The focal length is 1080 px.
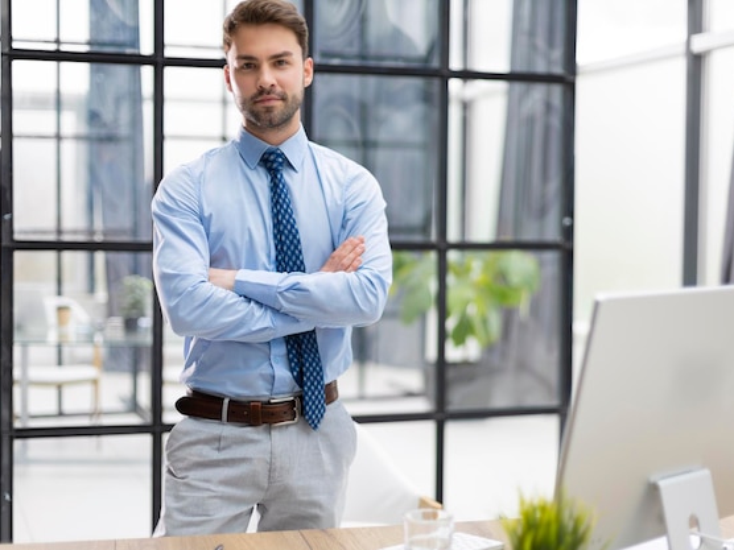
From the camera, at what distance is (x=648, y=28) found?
6.22m

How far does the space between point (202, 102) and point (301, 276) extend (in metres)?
0.83

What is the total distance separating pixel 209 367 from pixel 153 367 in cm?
65

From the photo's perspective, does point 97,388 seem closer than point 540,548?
No

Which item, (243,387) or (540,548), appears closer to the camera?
(540,548)

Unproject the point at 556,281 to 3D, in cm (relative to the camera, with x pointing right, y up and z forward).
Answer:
(59, -2, 335)

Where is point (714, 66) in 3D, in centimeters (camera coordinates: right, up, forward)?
(179, 107, 558)

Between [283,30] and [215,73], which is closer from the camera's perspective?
[283,30]

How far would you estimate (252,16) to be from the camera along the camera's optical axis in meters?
2.46

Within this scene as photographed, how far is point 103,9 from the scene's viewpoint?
115 inches

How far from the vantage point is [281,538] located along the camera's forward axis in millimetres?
1989

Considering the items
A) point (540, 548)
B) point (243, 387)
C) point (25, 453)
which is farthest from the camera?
point (25, 453)

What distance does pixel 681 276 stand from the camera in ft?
19.2

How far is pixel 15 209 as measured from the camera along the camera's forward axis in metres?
2.91

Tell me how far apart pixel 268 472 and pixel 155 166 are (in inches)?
39.5

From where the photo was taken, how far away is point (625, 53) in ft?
20.7

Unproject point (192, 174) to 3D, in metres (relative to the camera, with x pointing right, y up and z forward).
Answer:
(-0.41, 0.23, 2.51)

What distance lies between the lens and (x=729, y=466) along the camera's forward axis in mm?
1689

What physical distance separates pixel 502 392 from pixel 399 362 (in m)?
0.36

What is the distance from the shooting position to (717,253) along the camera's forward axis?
5.68 metres

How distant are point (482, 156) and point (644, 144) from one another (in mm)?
3609

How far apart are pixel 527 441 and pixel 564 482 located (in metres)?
2.00

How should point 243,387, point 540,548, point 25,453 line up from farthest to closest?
point 25,453, point 243,387, point 540,548
